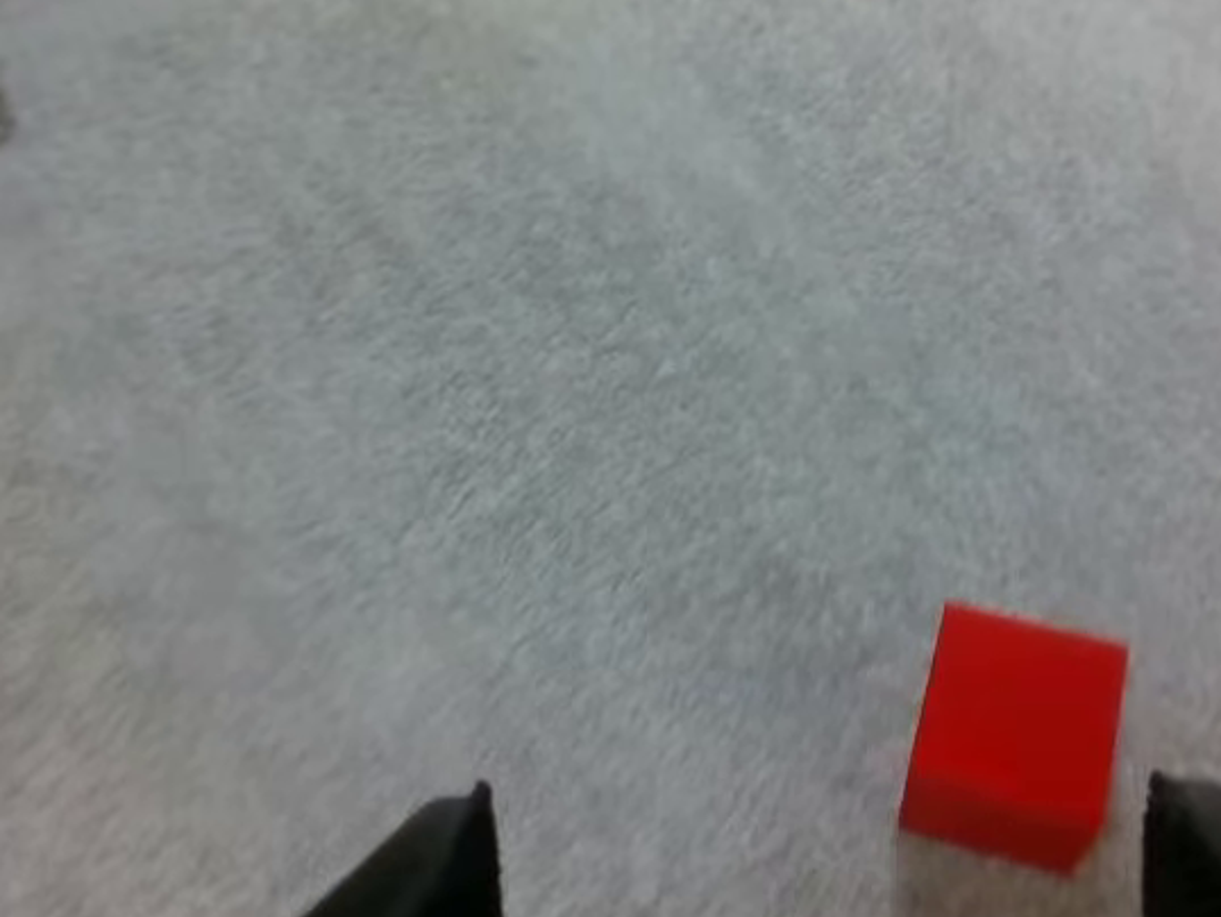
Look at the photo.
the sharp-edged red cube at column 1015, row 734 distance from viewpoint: 28.0 centimeters
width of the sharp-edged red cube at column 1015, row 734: 3.9 centimeters
